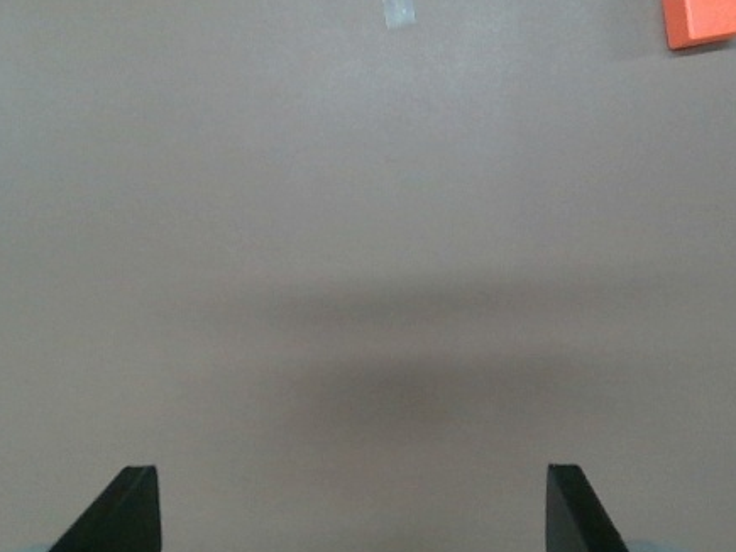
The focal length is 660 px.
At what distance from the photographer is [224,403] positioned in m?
0.609

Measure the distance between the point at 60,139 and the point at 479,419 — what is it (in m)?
0.442

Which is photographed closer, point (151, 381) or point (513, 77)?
point (513, 77)

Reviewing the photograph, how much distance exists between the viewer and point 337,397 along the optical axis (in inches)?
23.39

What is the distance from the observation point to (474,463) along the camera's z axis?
59.1 cm

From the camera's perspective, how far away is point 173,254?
586 mm

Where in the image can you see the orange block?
(709, 2)

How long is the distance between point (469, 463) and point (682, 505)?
19.0 centimetres

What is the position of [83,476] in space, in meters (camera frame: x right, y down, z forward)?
(-0.268, 0.188, 0.642)

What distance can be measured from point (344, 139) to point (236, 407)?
260 millimetres

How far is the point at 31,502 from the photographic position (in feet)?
2.148

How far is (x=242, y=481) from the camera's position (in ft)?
2.042

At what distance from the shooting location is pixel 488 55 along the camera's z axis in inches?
20.42

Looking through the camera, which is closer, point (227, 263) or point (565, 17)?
point (565, 17)

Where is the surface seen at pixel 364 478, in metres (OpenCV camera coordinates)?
(-0.002, 0.182, 0.607)

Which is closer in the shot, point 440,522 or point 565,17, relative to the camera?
point 565,17

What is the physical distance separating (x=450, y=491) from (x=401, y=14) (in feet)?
1.366

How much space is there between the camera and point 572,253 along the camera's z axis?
54.3 centimetres
